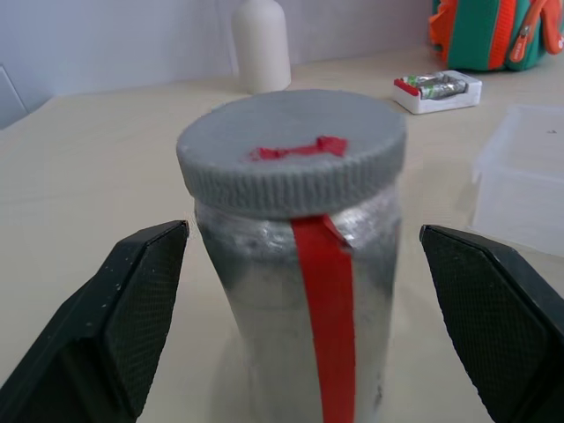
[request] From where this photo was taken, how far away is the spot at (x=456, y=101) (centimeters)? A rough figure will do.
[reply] About 38cm.
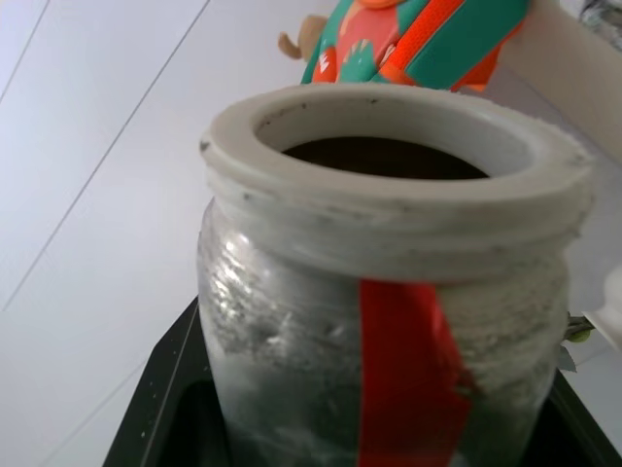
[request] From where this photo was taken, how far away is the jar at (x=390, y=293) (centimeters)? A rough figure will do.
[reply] About 6cm.
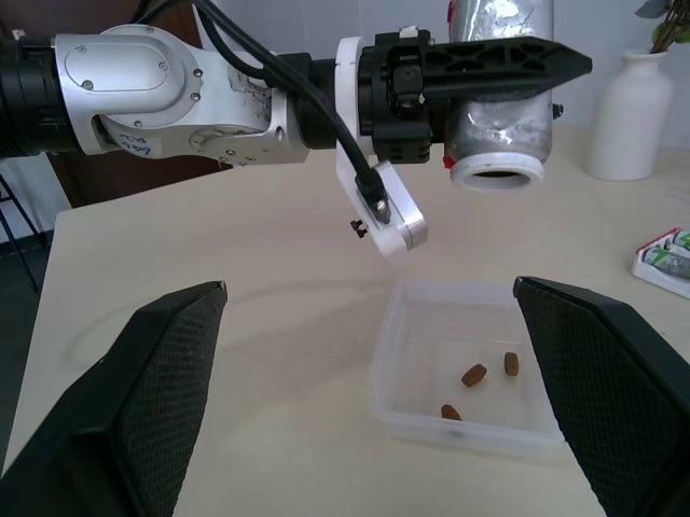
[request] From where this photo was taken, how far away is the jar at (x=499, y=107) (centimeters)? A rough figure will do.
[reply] About 19cm.
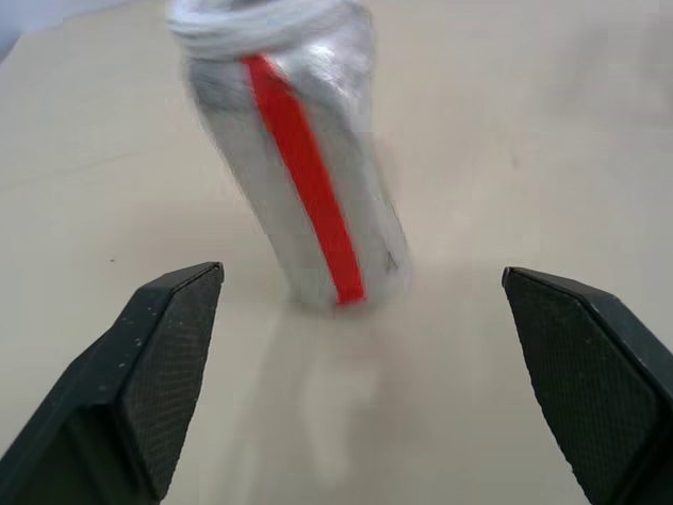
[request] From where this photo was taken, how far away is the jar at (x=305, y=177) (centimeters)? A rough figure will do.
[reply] About 12cm.
